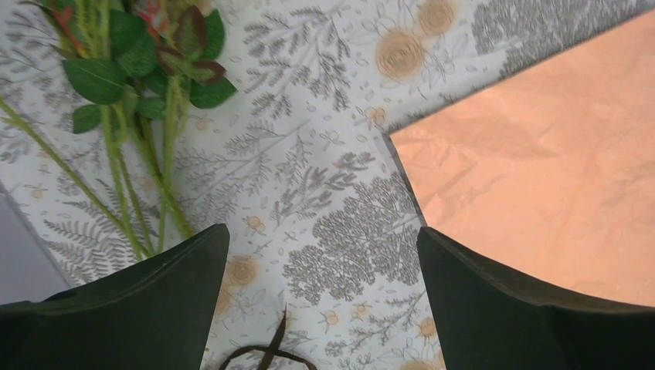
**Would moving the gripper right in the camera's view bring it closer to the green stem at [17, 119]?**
no

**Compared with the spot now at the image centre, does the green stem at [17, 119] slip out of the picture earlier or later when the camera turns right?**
earlier

